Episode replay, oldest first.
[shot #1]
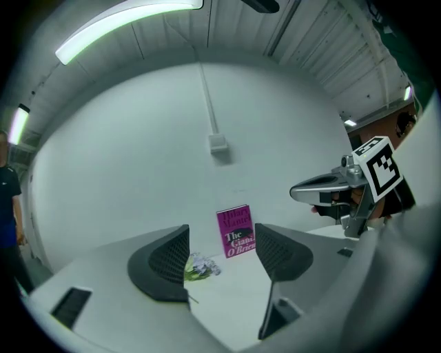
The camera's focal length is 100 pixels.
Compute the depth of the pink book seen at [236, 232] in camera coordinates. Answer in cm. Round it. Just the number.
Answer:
46
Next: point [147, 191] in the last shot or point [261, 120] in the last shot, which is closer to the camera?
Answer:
point [147, 191] in the last shot
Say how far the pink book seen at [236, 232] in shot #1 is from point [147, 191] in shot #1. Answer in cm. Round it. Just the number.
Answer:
48
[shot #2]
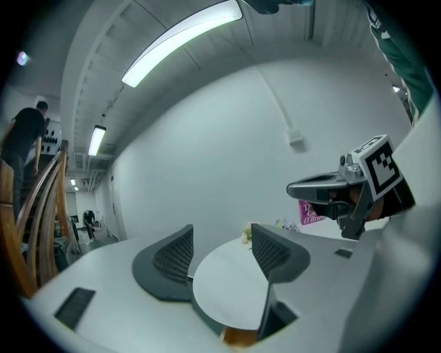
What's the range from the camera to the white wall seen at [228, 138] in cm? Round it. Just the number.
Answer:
77
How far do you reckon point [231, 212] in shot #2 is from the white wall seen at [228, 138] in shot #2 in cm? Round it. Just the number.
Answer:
56
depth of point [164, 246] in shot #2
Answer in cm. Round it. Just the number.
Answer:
5
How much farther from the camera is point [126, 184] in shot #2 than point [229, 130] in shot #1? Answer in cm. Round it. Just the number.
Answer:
96
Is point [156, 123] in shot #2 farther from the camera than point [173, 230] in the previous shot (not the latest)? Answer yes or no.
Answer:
Yes.
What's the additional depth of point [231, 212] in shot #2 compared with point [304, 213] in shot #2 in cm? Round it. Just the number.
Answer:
22
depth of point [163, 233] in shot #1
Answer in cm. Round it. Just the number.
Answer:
6
